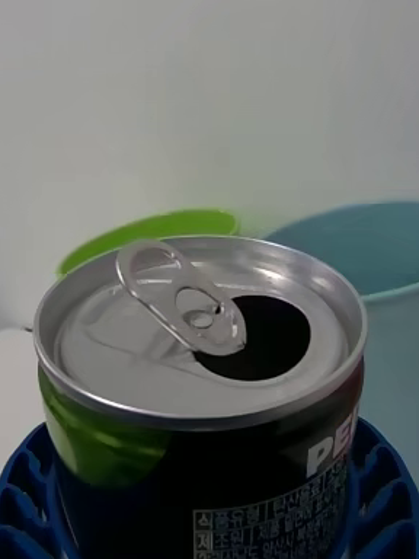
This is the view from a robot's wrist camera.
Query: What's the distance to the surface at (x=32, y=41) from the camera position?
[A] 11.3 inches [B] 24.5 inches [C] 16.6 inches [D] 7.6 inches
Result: B
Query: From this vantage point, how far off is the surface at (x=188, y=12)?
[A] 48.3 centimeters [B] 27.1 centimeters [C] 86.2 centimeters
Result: A
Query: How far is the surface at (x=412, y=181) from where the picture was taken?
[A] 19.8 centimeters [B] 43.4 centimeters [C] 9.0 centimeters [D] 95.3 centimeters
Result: B
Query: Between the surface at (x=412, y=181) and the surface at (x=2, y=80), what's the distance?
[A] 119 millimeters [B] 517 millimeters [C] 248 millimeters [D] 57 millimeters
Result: B
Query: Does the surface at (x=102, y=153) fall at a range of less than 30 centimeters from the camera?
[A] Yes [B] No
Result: B
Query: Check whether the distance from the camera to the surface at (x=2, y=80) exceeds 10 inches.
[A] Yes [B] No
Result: A
